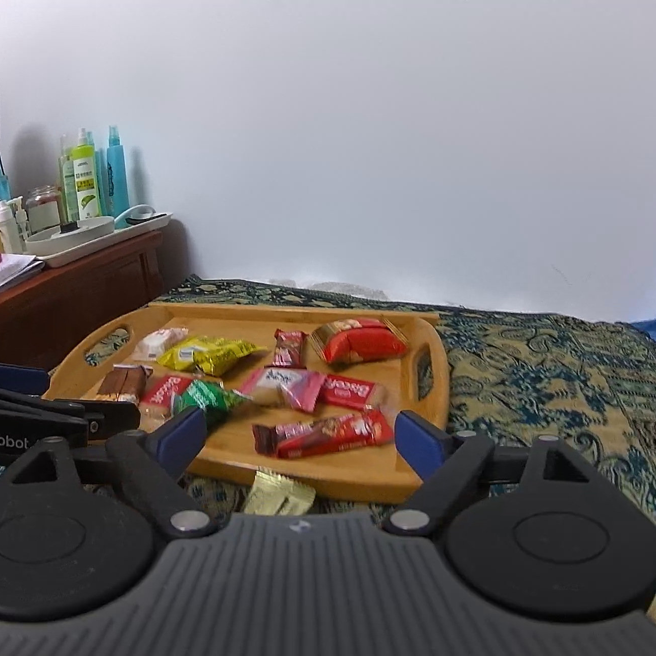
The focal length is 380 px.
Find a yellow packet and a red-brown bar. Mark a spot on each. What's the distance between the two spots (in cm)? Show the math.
Yellow packet: at (210, 353), depth ≈ 34.2 cm
Red-brown bar: at (325, 433), depth ≈ 24.7 cm
Offset across the image ≈ 11.1 cm
Depth offset = 34.2 - 24.7 = 9.5 cm
Total distance = √(offset across the image² + depth offset²) = √(11.1² + 9.5²) = 14.6 cm
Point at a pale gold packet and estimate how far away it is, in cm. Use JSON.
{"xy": [278, 491], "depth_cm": 20.4}
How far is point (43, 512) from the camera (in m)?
0.049
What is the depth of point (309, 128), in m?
0.549
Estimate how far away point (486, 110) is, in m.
0.445
